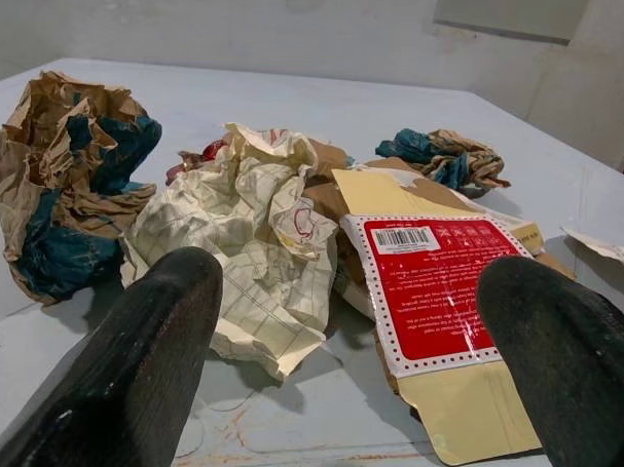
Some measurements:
Question: Under 200 centimeters from the camera, point (429, 18)?
Answer: yes

Question: What's the distance from my viewpoint to the white paper near (248, 238)? Roughly is fine.
Answer: 20 centimeters

Question: Tell me: the carton near (432, 279) or point (191, 359), which is nearer the camera?
Answer: point (191, 359)

Question: What's the depth to point (321, 444)? Roughly is fine.
Answer: 15 centimeters

Question: Am I right that point (286, 421) is closer to the camera than point (437, 204), or not?
Answer: yes

